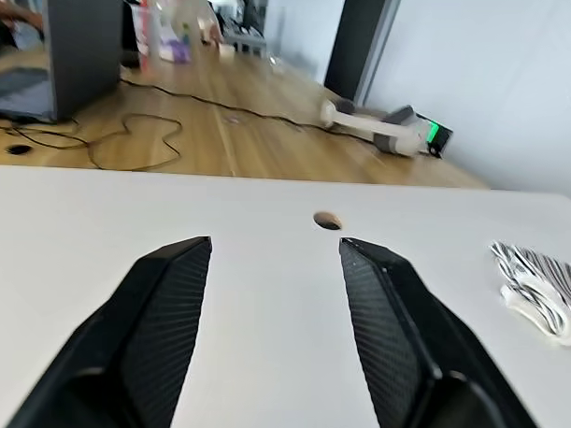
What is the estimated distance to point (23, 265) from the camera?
24.7 centimetres

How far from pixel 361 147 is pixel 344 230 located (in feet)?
1.378

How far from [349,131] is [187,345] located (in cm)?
83.5

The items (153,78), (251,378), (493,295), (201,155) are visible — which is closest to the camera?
(251,378)

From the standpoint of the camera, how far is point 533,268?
1.347 feet

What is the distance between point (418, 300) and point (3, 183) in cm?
45.2

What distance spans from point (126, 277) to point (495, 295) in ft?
1.410

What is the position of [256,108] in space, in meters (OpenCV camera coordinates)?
(-0.083, -0.300, 0.831)

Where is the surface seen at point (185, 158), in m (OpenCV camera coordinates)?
(-0.171, -0.094, 0.488)

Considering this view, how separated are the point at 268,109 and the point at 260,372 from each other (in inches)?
30.23

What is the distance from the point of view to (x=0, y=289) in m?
0.224

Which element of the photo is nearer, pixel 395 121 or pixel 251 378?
pixel 251 378

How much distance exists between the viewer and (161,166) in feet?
1.461

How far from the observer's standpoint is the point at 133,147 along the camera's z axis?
47.7cm

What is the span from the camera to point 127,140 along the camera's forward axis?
1.613ft

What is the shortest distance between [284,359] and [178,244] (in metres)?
0.178

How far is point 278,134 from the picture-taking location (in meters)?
0.698

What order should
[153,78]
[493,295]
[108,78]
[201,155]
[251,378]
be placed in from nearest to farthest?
[251,378]
[493,295]
[201,155]
[108,78]
[153,78]

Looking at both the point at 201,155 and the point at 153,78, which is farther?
the point at 153,78

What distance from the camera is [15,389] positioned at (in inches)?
6.76

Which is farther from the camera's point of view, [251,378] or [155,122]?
[155,122]

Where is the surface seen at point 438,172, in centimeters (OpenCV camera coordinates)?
(38.6, -10.4, 72.6)

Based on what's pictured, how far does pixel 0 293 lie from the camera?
0.221 metres
